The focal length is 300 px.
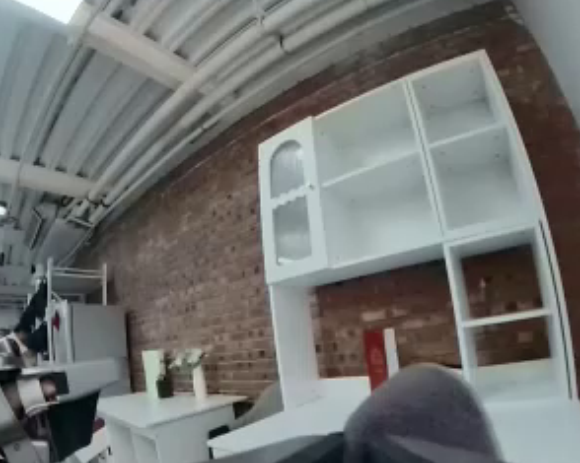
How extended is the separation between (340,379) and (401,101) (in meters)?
1.217

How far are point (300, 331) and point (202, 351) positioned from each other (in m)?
0.795

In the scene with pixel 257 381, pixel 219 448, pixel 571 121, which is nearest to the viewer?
pixel 219 448

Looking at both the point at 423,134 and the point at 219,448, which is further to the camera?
the point at 423,134

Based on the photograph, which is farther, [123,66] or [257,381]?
[123,66]

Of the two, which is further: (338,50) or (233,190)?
(233,190)

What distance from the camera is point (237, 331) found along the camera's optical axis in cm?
173.6

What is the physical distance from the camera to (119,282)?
9.798ft

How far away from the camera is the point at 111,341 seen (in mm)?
2442

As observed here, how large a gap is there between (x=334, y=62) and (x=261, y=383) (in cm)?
194.7

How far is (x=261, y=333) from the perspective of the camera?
1.617m

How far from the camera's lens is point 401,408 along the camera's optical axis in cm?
9.6

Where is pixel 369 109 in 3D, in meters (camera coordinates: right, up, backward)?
(0.310, 0.514, -1.188)

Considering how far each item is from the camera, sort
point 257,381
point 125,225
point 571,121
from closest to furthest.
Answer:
point 571,121 < point 257,381 < point 125,225

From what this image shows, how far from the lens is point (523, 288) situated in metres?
0.853

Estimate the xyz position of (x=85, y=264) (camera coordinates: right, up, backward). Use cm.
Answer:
(-281.0, -35.9, -388.0)

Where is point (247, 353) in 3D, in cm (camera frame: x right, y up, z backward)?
(-26.5, -69.4, -165.3)

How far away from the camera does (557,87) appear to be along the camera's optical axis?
926mm

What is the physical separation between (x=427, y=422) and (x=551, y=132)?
4.513 ft

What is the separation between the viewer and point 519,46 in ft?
3.512

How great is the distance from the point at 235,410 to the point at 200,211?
1.375 metres

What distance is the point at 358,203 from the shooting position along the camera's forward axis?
1.305 m

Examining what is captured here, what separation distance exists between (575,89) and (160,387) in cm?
266.7
